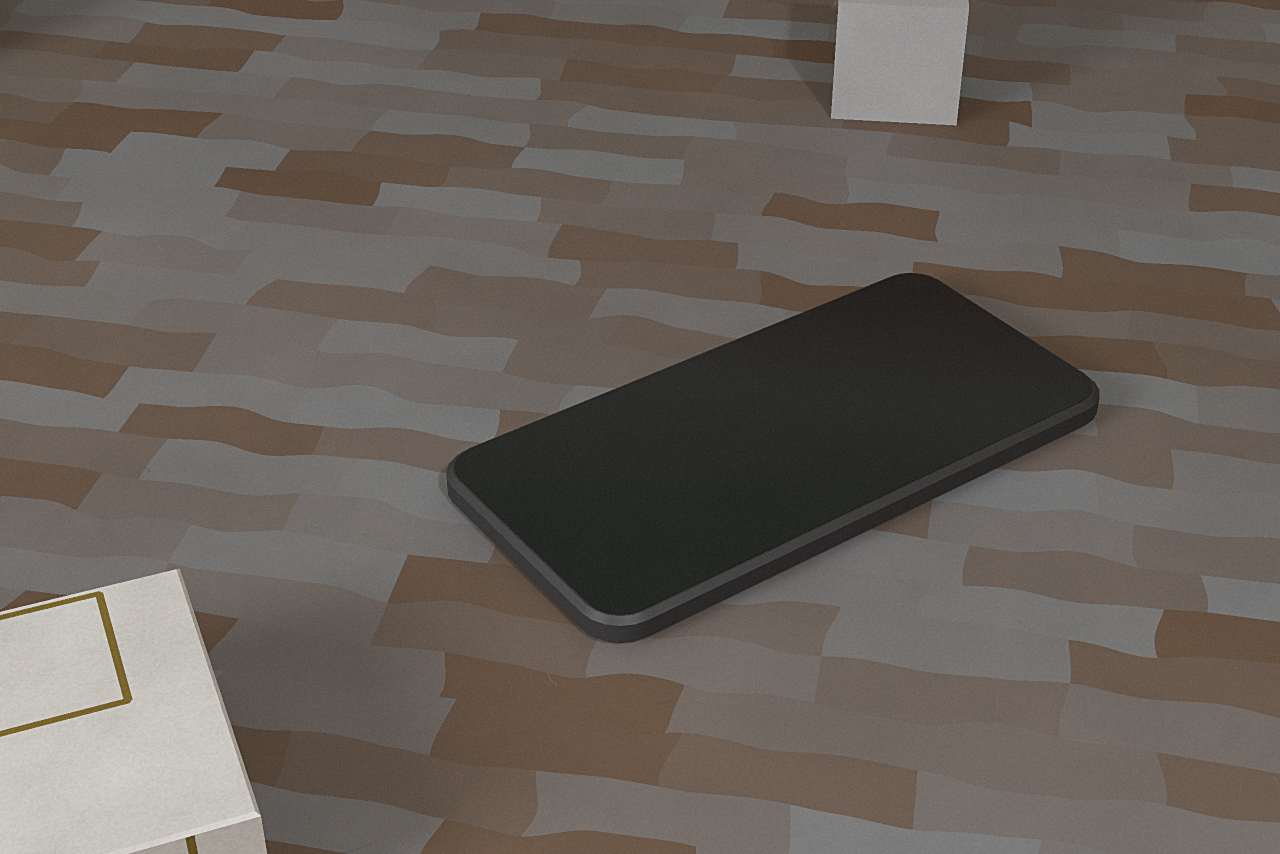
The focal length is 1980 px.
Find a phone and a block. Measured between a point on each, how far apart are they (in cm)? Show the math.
Phone: pixel (764, 452), depth ≈ 48.4 cm
Block: pixel (899, 60), depth ≈ 62.7 cm
Offset in the image plane ≈ 13.3 cm
Depth offset = 62.7 - 48.4 = 14.3 cm
Distance = sqrt(offset in the image plane^2 + depth offset^2) = sqrt(13.3^2 + 14.3^2) = 19.5 cm
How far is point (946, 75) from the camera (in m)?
0.629
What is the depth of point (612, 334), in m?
0.541
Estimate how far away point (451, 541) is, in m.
0.469
